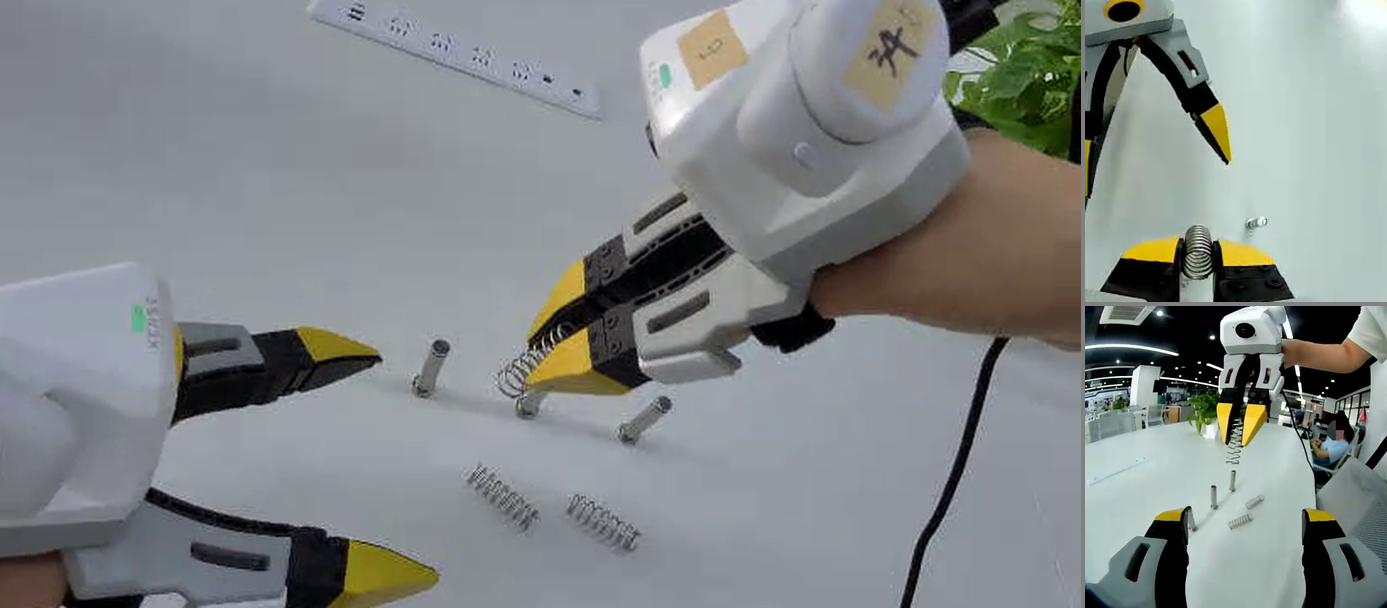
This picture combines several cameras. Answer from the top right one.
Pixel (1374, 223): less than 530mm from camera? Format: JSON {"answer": true}
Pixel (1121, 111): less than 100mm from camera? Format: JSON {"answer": false}
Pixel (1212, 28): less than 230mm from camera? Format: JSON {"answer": false}
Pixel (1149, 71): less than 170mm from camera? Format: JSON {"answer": false}
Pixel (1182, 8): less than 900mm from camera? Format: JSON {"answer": true}
